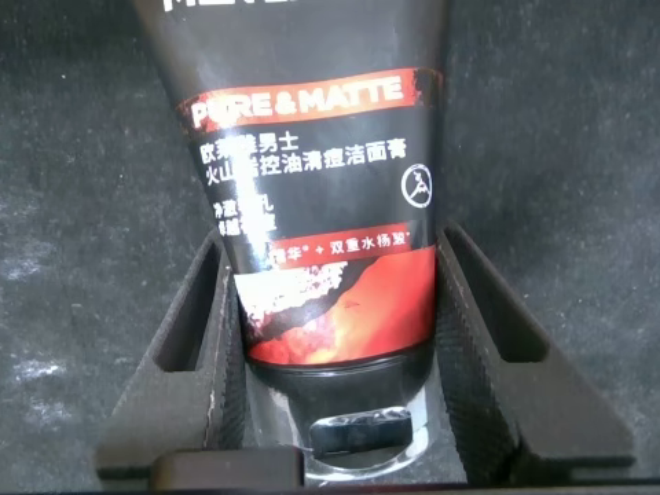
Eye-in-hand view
Operator: Check which of pixel 70,305 and pixel 340,153 is farther from the camera.
Robot: pixel 70,305
Operator: In this image, which is closer: pixel 319,376 or pixel 545,466?
Robot: pixel 545,466
Operator: Under 5 cm from the camera, pixel 43,358? Answer yes or no.
Robot: no
Operator: Tell me the distance between the camera and pixel 569,145. Give it in cm.
Robot: 12.8 cm
